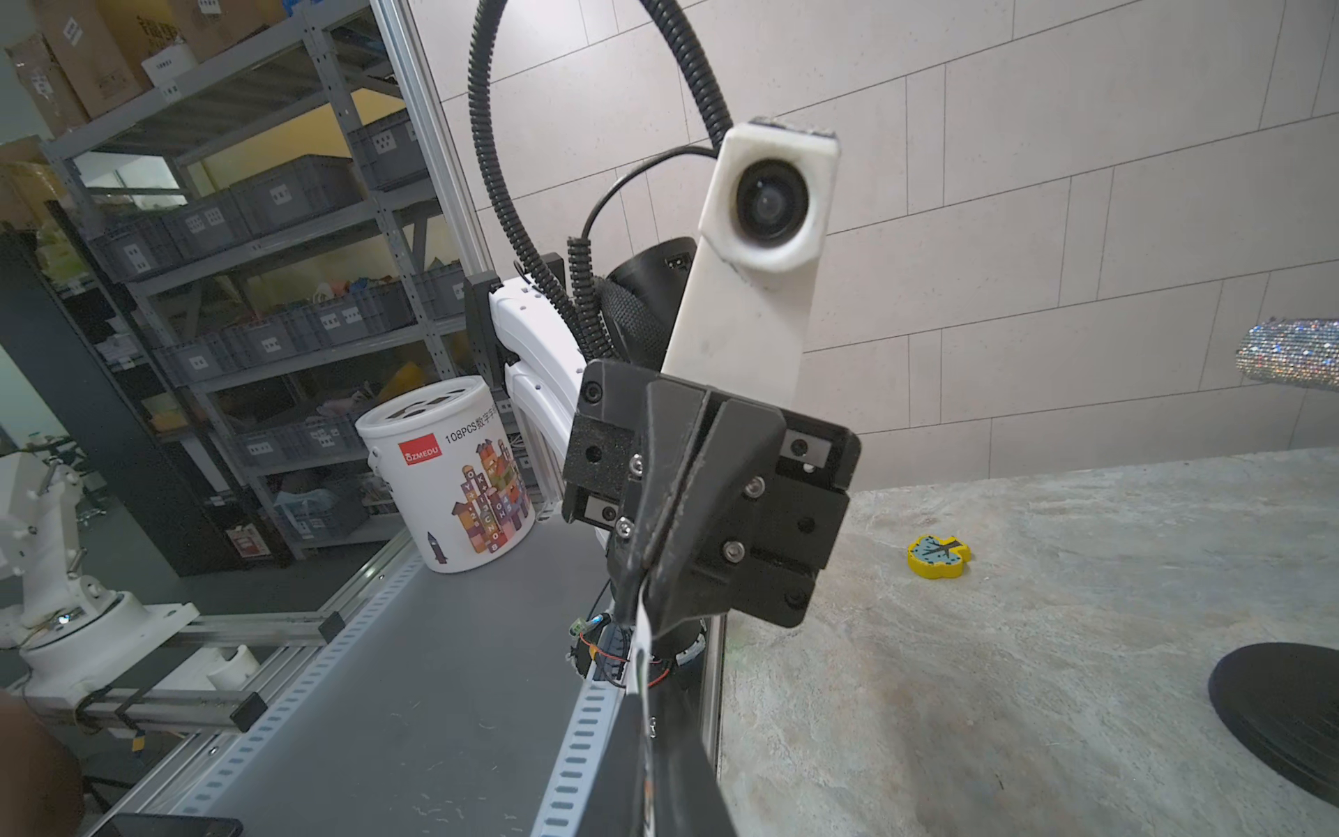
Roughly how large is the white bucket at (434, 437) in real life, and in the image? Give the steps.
Real size ≈ 26.6 cm
Opposite edges: (415, 389), (481, 564)
Size in the image = √((481 − 415)² + (564 − 389)²) = 187 px
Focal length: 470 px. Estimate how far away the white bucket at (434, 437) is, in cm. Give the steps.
Distance from the camera = focal length × real size / size in the image = 470 × 26.6 / 187 = 66.9 cm
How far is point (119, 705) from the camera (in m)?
0.596
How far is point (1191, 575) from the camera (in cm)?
40.3
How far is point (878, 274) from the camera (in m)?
0.576
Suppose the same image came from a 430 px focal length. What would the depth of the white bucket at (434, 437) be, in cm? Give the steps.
Distance from the camera = focal length × real size / size in the image = 430 × 26.6 / 187 = 61.2 cm
